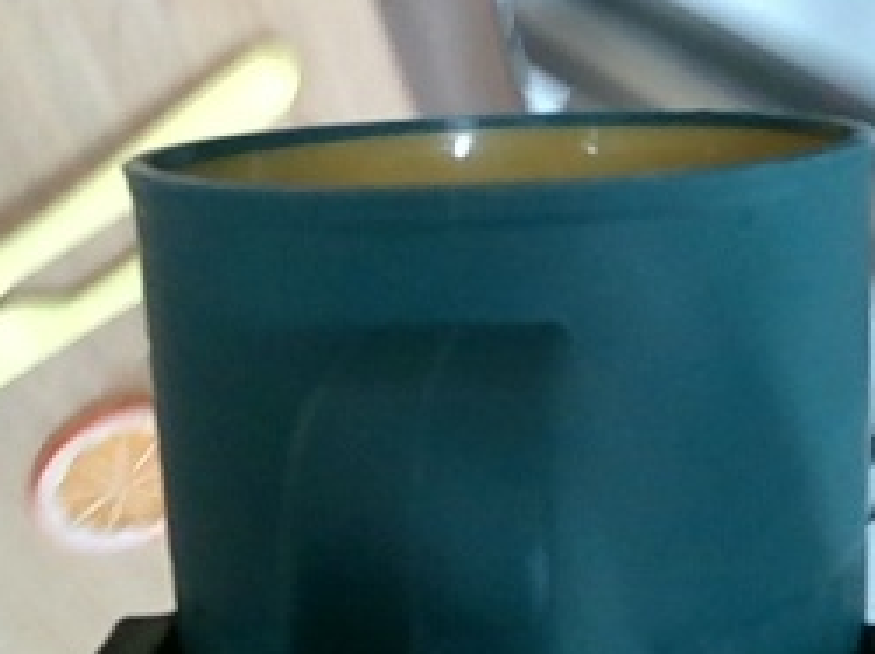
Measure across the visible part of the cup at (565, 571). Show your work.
Actual span: about 6.6 cm
Endpoints: (176, 571), (866, 571)
Apparent span = 866 - 176 = 690 px
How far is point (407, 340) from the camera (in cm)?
10.9
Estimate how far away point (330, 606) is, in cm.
11.2
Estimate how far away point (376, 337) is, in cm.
11.0
